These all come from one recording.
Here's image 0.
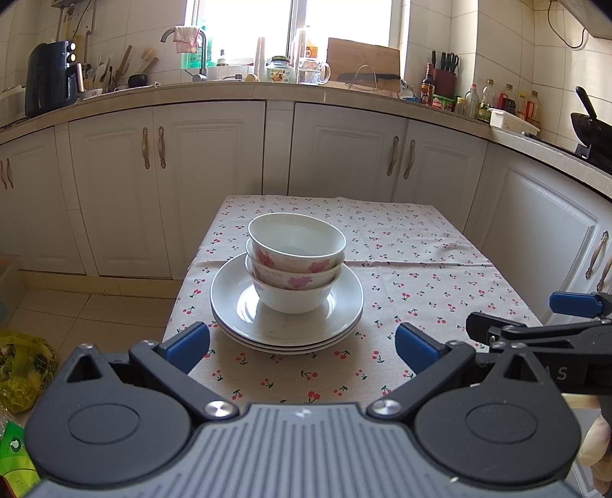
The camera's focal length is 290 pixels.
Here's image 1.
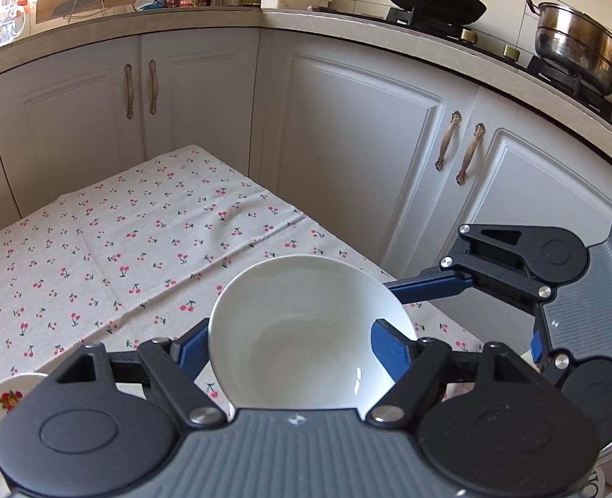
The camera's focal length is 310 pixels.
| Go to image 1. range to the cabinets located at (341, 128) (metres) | 0.760 |
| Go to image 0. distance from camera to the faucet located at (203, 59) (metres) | 0.947 |
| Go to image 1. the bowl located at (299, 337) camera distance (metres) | 0.174 |
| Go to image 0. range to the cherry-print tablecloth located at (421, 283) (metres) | 0.435 |
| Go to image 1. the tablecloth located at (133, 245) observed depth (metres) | 0.352 |
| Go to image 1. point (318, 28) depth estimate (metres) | 0.595 |
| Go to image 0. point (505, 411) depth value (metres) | 0.044 |
